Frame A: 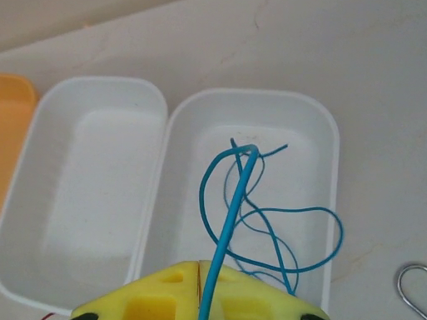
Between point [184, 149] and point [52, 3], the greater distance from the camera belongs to point [52, 3].
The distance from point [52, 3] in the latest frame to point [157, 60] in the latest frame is 17cm.
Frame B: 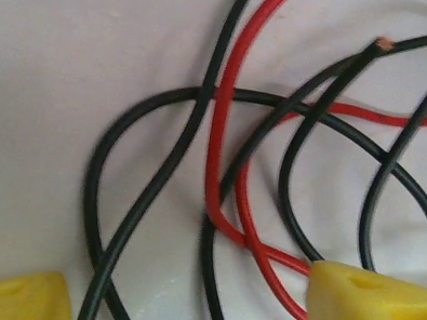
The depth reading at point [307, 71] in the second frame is 12cm.
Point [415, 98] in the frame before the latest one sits 36cm from the camera.
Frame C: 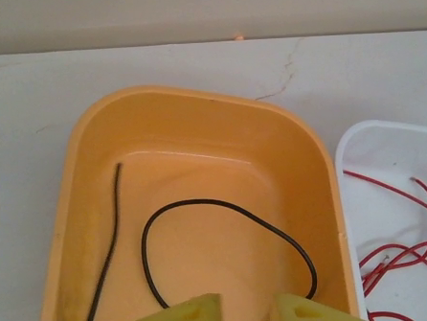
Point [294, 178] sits 28cm from the camera.
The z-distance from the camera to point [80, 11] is 29cm.
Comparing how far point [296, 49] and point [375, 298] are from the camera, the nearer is point [375, 298].
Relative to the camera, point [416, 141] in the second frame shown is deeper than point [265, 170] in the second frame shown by 3cm.
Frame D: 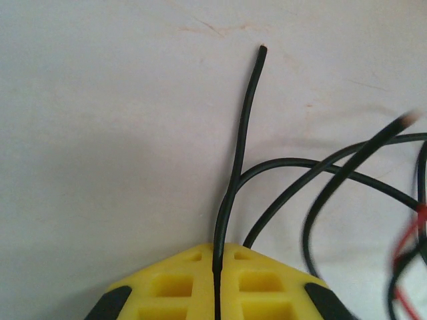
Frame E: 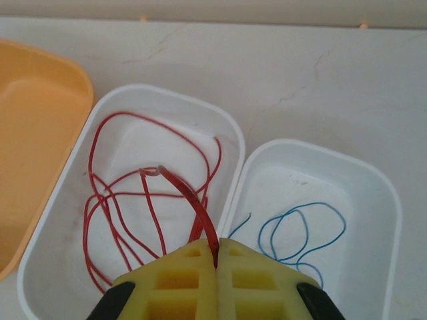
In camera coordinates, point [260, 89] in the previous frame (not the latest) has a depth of 10cm.
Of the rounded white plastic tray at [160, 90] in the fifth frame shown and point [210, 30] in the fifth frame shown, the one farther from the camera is point [210, 30] in the fifth frame shown.
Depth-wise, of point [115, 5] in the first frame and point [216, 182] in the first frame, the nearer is point [216, 182] in the first frame.
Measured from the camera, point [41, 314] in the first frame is 36cm away.
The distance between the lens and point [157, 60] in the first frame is 44cm.
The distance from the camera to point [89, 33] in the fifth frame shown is 36cm.
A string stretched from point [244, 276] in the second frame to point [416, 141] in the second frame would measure 8cm.
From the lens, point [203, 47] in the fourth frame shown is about 9cm away.
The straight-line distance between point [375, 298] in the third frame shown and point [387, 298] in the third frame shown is 1cm.
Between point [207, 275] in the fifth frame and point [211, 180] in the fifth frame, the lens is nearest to point [207, 275] in the fifth frame.
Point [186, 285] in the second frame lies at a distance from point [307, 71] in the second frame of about 7cm.
